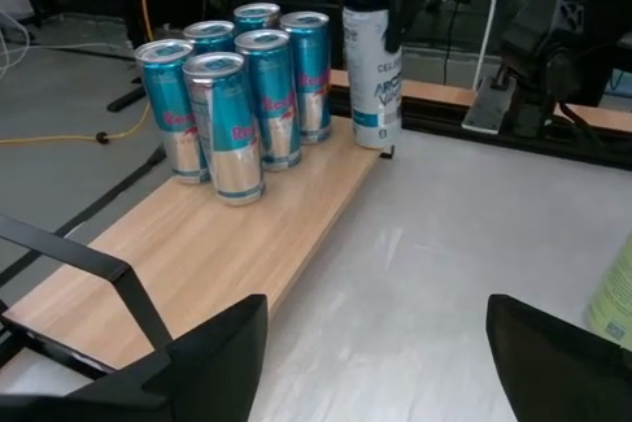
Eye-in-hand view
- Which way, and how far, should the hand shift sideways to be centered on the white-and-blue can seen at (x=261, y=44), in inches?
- Roughly 3.1 in left.
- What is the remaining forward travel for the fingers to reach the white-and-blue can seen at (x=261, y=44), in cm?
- Close to 32.3 cm.
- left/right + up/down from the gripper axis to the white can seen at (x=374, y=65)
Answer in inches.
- The gripper should go 1.1 in right and 2.9 in up.
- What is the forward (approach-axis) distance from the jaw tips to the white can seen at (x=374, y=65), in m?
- 0.356 m in the pointing direction.
